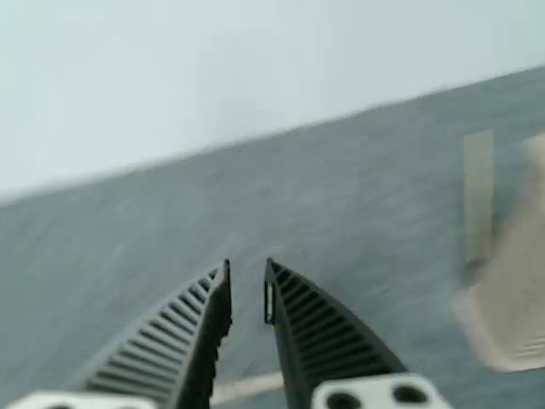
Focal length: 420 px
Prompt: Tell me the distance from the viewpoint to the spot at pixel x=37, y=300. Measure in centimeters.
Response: 39 centimeters.

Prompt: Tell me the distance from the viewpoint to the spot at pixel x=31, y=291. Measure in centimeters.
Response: 40 centimeters.

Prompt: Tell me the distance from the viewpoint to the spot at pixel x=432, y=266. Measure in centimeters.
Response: 39 centimeters.

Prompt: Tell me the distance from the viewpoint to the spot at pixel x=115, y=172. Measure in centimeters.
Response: 50 centimeters.

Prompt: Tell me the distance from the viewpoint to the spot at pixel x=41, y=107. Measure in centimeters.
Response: 41 centimeters.

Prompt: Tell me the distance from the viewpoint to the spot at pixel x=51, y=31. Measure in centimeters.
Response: 36 centimeters.

